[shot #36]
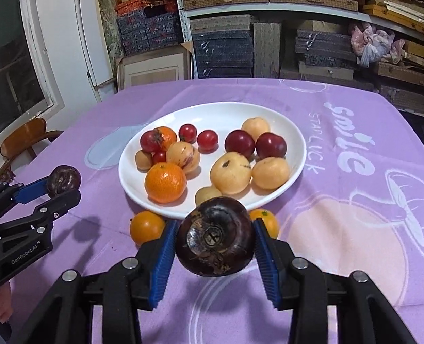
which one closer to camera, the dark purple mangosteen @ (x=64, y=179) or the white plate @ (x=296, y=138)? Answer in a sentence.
Pretty sure it's the dark purple mangosteen.

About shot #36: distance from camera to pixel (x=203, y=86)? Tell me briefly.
Approximately 58.2 cm.

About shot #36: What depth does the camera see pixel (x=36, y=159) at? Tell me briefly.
Maybe 43.4 cm.

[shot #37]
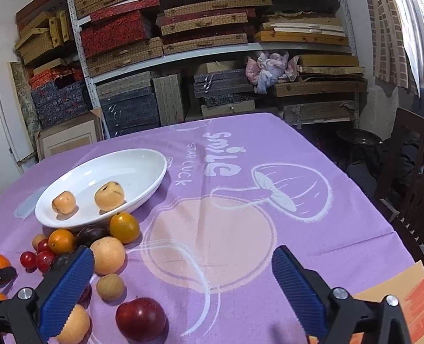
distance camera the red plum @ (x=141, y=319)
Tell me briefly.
Approximately 12.4 cm.

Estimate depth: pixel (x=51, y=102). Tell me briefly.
131.2 cm.

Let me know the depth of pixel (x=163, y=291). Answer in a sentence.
I'd say 17.9 cm.

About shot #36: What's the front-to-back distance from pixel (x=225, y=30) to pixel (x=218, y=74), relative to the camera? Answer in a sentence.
It's 21.8 cm farther away.

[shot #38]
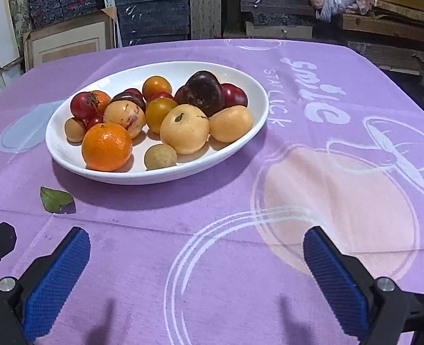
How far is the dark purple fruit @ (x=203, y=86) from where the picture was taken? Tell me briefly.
Estimated at 24.4 cm.

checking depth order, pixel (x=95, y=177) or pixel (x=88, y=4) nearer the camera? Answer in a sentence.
Pretty sure it's pixel (x=95, y=177).

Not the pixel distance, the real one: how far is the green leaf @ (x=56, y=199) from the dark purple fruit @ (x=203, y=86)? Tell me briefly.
About 17.9 cm apart.

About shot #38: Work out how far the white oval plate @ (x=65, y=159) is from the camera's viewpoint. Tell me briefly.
21.6 cm.

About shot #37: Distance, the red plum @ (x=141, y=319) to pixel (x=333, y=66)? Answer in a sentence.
I get 156.6 cm.

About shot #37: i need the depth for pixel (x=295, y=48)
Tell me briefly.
About 117.1 cm from the camera.

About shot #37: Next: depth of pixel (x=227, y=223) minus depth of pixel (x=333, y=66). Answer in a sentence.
Depth difference is -88.6 cm.

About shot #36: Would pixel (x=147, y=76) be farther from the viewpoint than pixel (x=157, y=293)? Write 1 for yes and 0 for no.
1

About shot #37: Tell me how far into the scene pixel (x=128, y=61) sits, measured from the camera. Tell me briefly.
118.4 cm, roughly.

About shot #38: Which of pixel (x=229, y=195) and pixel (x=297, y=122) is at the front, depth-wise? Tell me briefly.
Closer: pixel (x=229, y=195)

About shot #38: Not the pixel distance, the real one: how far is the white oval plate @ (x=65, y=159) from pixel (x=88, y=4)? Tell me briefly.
About 142.7 cm.

